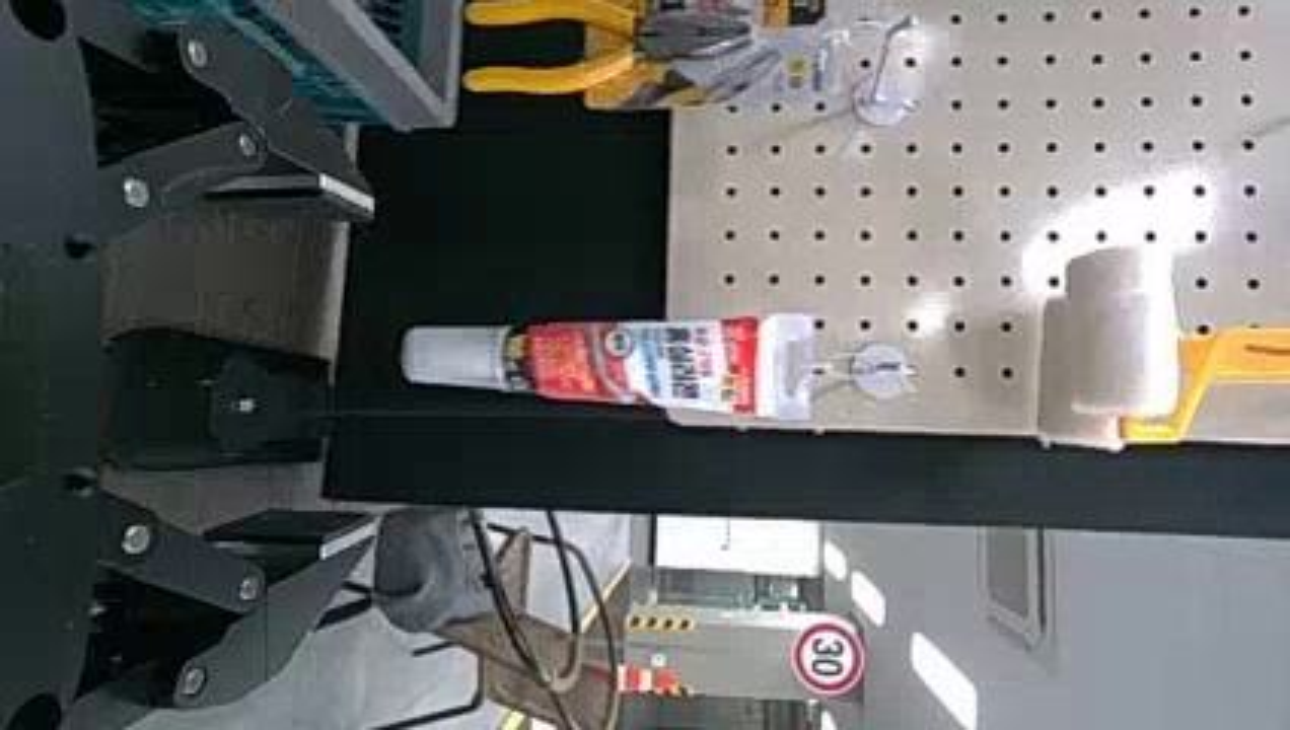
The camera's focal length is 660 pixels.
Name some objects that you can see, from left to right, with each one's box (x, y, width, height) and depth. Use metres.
1. blue gray plastic crate: [122, 0, 340, 131]; 0.305 m
2. yellow handled pliers: [462, 0, 289, 94]; 0.356 m
3. white pegboard: [669, 0, 621, 441]; 0.421 m
4. round speed limit sign: [791, 620, 73, 77]; 4.477 m
5. metal pegboard hook: [812, 344, 104, 54]; 0.414 m
6. metal pegboard hook: [852, 15, 67, 113]; 0.428 m
7. white paint roller: [1037, 246, 143, 204]; 0.306 m

